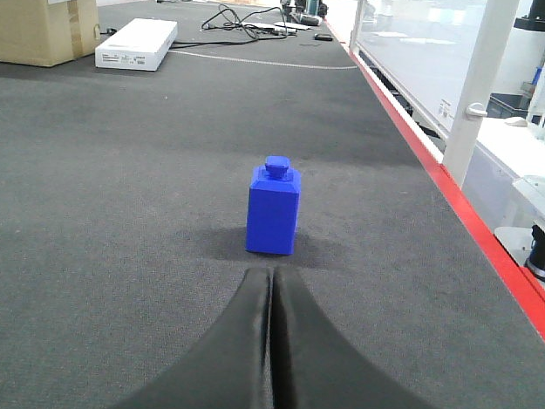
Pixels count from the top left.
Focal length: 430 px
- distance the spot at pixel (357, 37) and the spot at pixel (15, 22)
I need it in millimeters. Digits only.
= 1170
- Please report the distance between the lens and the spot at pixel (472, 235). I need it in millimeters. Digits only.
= 493
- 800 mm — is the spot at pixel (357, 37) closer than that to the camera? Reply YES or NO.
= NO
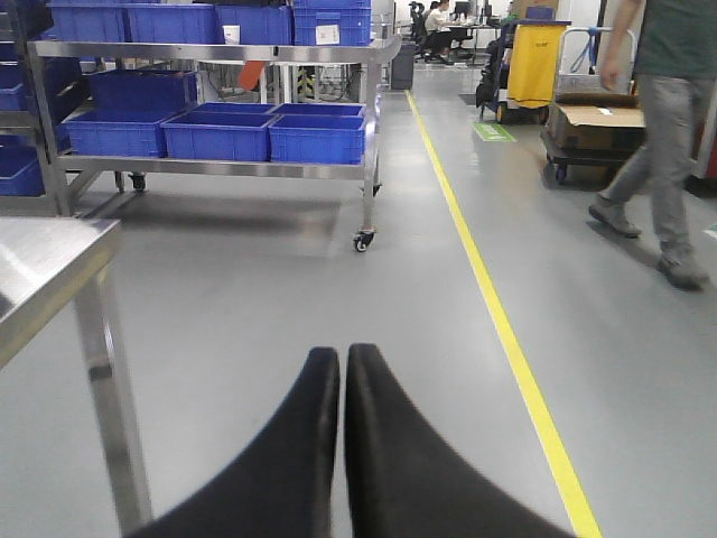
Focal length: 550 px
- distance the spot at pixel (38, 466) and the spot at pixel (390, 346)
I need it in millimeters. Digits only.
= 1022
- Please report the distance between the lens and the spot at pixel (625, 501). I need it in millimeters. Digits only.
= 1269
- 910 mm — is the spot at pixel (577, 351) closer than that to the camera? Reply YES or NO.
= NO
